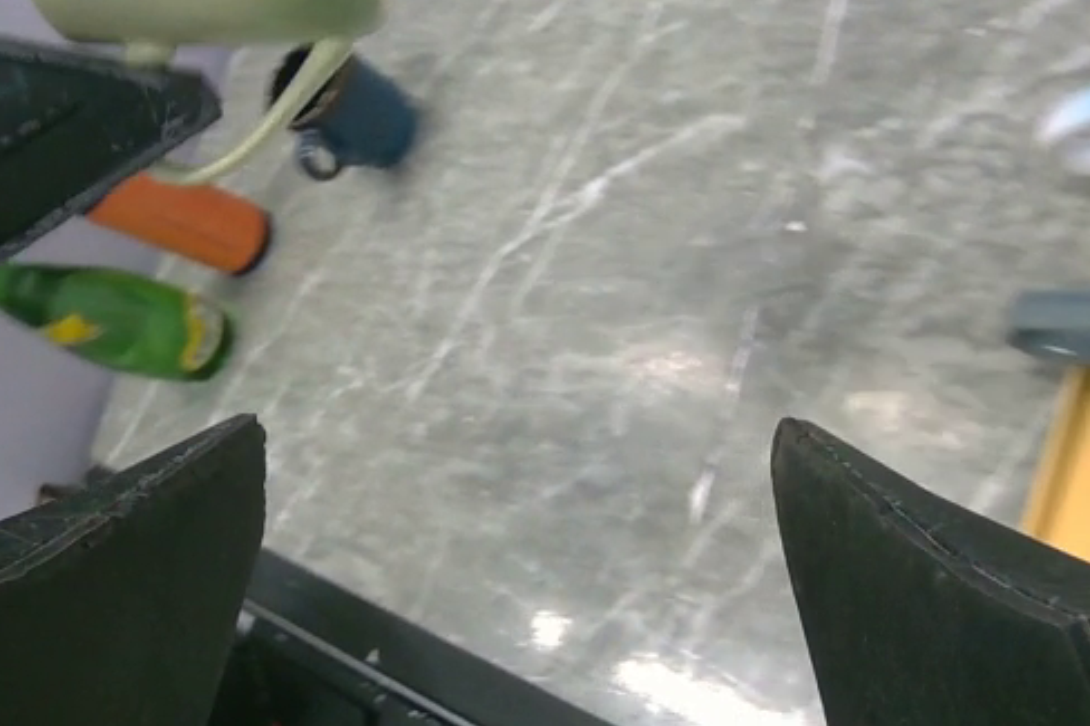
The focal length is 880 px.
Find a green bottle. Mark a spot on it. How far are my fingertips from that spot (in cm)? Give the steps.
Where the fingertips would meet: pixel (517, 442), depth ~ 14.9 cm
Green bottle: pixel (121, 320), depth ~ 56.4 cm
Ahead = object depth - fingertip depth = 56.4 - 14.9 = 41.5 cm
Right of the fingertips ~ -27.0 cm
Down from the fingertips ~ -2.6 cm
Total distance = sqrt(ahead**2 + right**2 + down**2) = sqrt(41.5**2 + (-27.0)**2 + (-2.6)**2) = 49.6 cm
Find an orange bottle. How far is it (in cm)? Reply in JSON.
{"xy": [202, 224], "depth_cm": 59.0}
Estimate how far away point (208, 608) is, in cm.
12.4
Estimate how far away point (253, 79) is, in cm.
71.1
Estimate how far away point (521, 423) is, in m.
0.485
